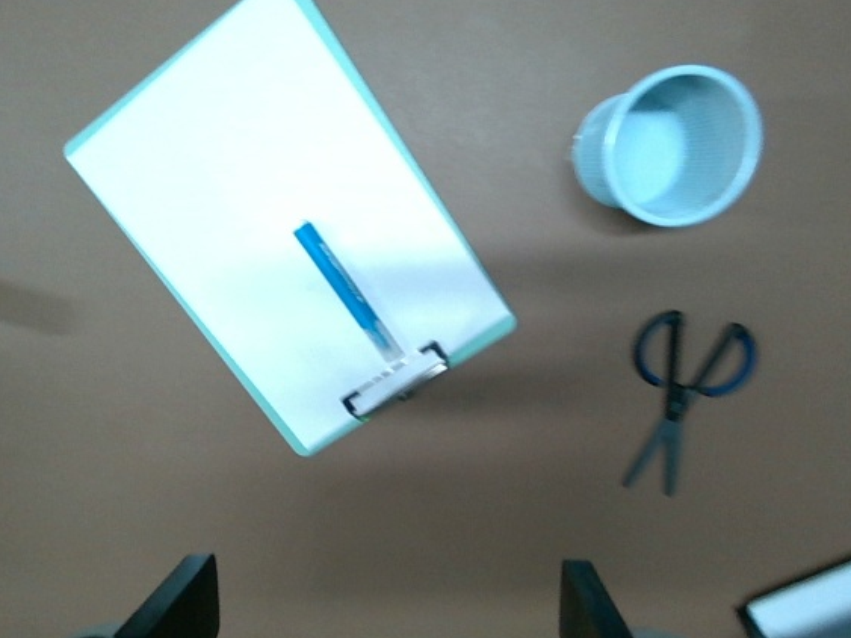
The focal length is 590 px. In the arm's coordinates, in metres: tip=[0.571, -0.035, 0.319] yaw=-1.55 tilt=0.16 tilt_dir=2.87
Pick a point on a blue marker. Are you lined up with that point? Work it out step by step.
Blue marker: at (346, 291)
Going straight down, the gripper lands at: (433, 329)
Error right in the image ≈ -0.066 m
Error up in the image ≈ 0.033 m
Image right, in the arm's axes = (cos(yaw), sin(yaw)) = (cos(-1.55), sin(-1.55)) = (0.021, -1.000)
Image up, in the arm's axes = (-sin(yaw), cos(yaw)) = (1.000, 0.021)
Move = error right · image right + error up · image up = -0.066 · (0.021, -1.000) + 0.033 · (1.000, 0.021) = (0.032, 0.067) m
Target = tip + move = (0.571, -0.035) + (0.032, 0.067) = (0.603, 0.032) m
Distance to move = √(0.032² + 0.067²) = 0.074 m
Lined up (within 0.02 m)? 0.074 ≥ 0.02, so no
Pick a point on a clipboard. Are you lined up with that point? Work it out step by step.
Clipboard: at (256, 138)
Going straight down, the gripper lands at: (433, 329)
Error right in the image ≈ -0.132 m
Error up in the image ≈ 0.148 m
Image right, in the arm's axes = (cos(yaw), sin(yaw)) = (cos(-1.55), sin(-1.55)) = (0.021, -1.000)
Image up, in the arm's axes = (-sin(yaw), cos(yaw)) = (1.000, 0.021)
Move = error right · image right + error up · image up = -0.132 · (0.021, -1.000) + 0.148 · (1.000, 0.021) = (0.145, 0.135) m
Target = tip + move = (0.571, -0.035) + (0.145, 0.135) = (0.716, 0.100) m
Distance to move = √(0.145² + 0.135²) = 0.198 m
Lined up (within 0.02 m)? 0.198 ≥ 0.02, so no
